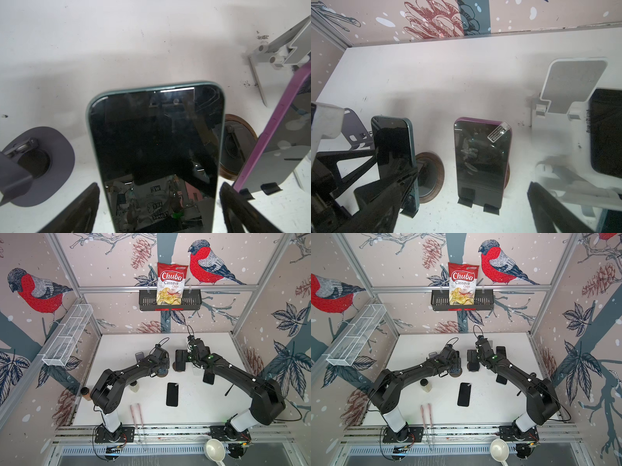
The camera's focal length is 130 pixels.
[INFO] alignment offset from the tool axis to the purple-edged phone at pixel x=299, y=125 (millimeters; count right and down as positive): 121, -29
[INFO] axial distance tip to the purple-edged phone at pixel x=299, y=125 (millimeters): 32
